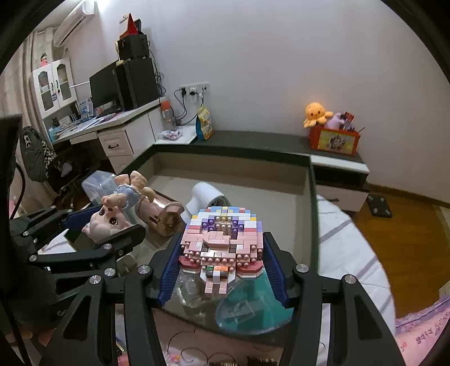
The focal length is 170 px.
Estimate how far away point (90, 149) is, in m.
1.678
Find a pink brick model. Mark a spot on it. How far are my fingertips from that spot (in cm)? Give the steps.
Where the fingertips would meet: pixel (223, 241), depth ≈ 12.9 cm
Pink brick model: pixel (222, 239), depth ≈ 9.8 cm
Ahead = object depth - fingertip depth = 9.8 - 12.9 = -3.1 cm
Right of the fingertips ≈ -0.1 cm
Down from the fingertips ≈ -1.0 cm
Total distance = sqrt(ahead^2 + right^2 + down^2) = sqrt((-3.1)^2 + (-0.1)^2 + (-1.0)^2) = 3.3 cm
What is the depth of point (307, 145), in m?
0.990
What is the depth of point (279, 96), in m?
0.977
